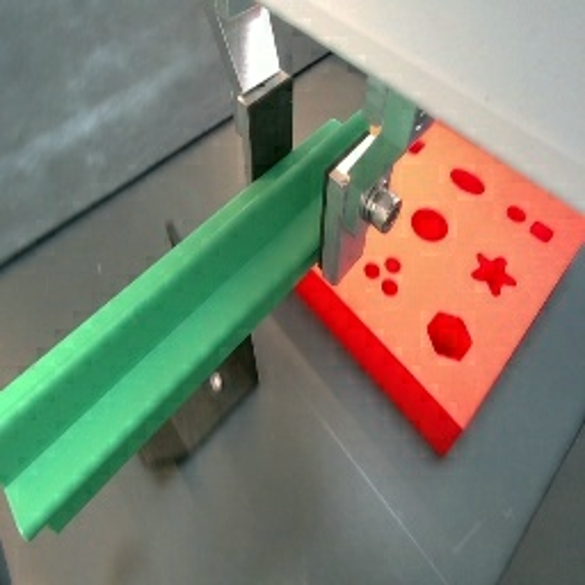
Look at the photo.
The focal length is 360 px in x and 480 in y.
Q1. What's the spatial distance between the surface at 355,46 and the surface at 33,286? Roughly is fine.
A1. Roughly 17 inches.

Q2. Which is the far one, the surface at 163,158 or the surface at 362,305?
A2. The more distant is the surface at 163,158.

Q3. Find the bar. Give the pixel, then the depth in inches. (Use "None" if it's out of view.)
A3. 163,378, 5 inches

